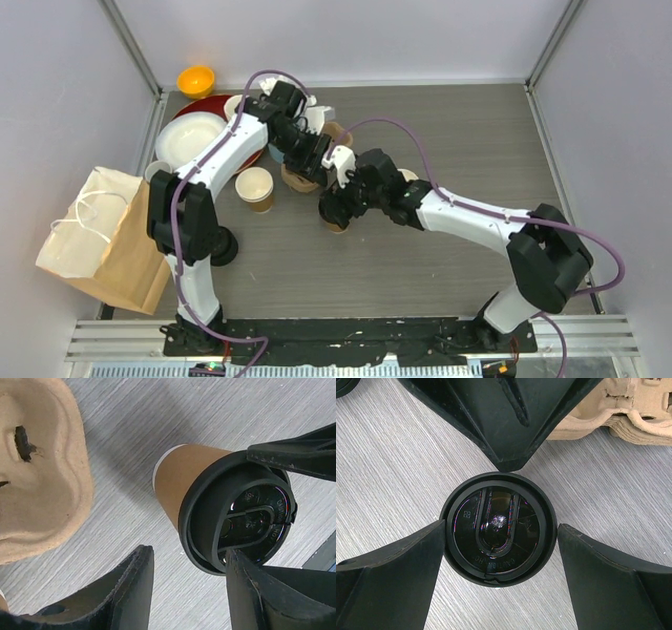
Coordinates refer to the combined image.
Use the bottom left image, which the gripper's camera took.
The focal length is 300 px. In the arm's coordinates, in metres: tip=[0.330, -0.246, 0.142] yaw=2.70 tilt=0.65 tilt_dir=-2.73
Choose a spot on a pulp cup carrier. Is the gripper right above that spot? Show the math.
Pulp cup carrier: pixel (11, 444)
Spot straight below the gripper: (122, 482)
Offset right in the picture ≈ -0.072 m
Offset up in the picture ≈ 0.043 m
Picture right, in the arm's axes = (cos(yaw), sin(yaw)) = (cos(2.70), sin(2.70)) = (-0.904, 0.427)
Picture up, in the arm's axes = (-sin(yaw), cos(yaw)) = (-0.427, -0.904)
Move = offset right · picture right + offset up · picture up = -0.072 · (-0.904, 0.427) + 0.043 · (-0.427, -0.904) = (0.047, -0.070) m
New position = tip + move = (0.330, -0.246) + (0.047, -0.070) = (0.377, -0.316) m
Distance to move = √(0.047² + (-0.070)²) = 0.084 m
Lined up (within 0.02 m)? 0.084 ≥ 0.02, so no
